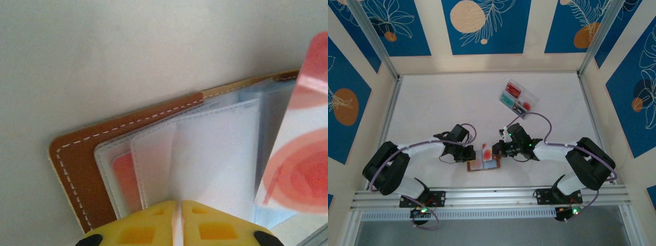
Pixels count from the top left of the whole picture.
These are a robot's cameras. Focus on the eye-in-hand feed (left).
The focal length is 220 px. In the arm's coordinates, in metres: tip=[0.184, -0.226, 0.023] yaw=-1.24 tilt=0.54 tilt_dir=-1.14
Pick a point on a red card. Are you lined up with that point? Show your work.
Red card: pixel (128, 181)
Where the gripper would land: (166, 197)
Offset right in the image ≈ -0.018 m
Offset up in the image ≈ 0.020 m
Image right, in the arm's axes = (cos(yaw), sin(yaw)) = (cos(-1.24), sin(-1.24)) = (0.325, -0.946)
Image up, in the arm's axes = (-sin(yaw), cos(yaw)) = (0.946, 0.325)
Move = offset right × image right + offset up × image up = -0.018 × (0.325, -0.946) + 0.020 × (0.946, 0.325) = (0.013, 0.024) m
New position = tip + move = (0.184, -0.226) + (0.013, 0.024) = (0.197, -0.202) m
Length of the move = √(0.013² + 0.024²) = 0.027 m
Lined up (within 0.02 m)? 0.027 ≥ 0.02, so no
